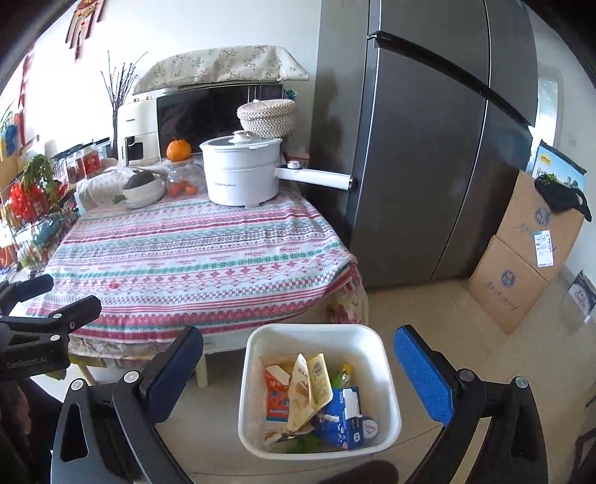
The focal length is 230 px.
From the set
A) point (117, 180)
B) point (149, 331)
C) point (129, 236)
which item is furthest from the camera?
point (117, 180)

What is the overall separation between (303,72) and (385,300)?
2.688 ft

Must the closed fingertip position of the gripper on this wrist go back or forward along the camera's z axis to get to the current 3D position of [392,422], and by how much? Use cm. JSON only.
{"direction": "forward", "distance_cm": 11.7}

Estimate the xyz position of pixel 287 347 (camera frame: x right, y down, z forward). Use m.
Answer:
(-0.021, 0.153, 0.392)

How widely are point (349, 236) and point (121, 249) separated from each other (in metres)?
0.612

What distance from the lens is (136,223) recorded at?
52.9 centimetres

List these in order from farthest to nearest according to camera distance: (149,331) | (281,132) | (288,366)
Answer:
(281,132) > (288,366) > (149,331)

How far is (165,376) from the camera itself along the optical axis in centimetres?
7.1

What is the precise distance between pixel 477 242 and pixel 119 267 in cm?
122.0

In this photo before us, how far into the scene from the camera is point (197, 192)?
684mm

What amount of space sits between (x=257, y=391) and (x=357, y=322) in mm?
252

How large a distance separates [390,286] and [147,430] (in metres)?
0.889

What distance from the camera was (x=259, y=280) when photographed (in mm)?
383

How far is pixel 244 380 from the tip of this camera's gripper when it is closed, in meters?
0.221

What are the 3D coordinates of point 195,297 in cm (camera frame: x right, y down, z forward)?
(-17.1, 5.8, 34.6)

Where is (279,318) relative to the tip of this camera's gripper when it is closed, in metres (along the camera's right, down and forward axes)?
(-0.034, 0.058, 0.248)

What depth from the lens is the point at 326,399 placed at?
29.2 cm

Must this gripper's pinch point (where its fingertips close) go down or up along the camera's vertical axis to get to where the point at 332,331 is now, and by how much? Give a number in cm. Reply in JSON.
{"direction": "down", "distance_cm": 8.2}

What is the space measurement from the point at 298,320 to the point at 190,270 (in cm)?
22.6

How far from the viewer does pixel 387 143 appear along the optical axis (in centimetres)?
47.2

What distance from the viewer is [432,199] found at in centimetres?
59.2

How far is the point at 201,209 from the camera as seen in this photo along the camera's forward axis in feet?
1.966

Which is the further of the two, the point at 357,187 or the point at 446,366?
the point at 357,187

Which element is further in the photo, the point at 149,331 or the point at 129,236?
the point at 129,236

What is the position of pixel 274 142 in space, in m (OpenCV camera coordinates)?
(-0.064, -0.306, 0.531)

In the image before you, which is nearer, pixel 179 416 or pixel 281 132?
pixel 179 416

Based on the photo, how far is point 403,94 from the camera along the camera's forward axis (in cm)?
39.3
